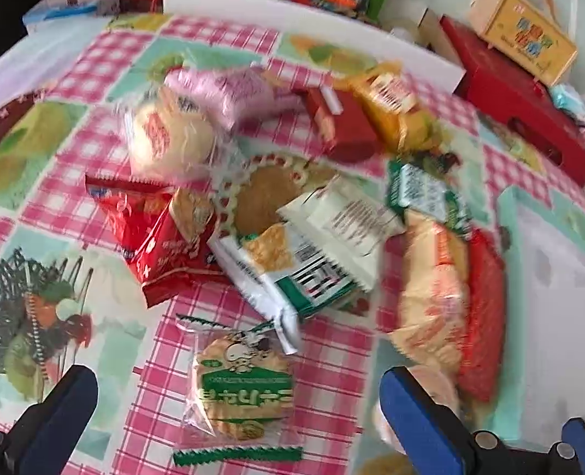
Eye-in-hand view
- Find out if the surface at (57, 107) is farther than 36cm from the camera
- No
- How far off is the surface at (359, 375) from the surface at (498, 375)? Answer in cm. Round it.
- ~12cm
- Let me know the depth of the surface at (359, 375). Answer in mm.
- ~182mm
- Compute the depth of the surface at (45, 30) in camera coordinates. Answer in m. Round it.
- ~0.30m
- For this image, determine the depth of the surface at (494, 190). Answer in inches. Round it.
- ~12in
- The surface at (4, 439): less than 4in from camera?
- Yes
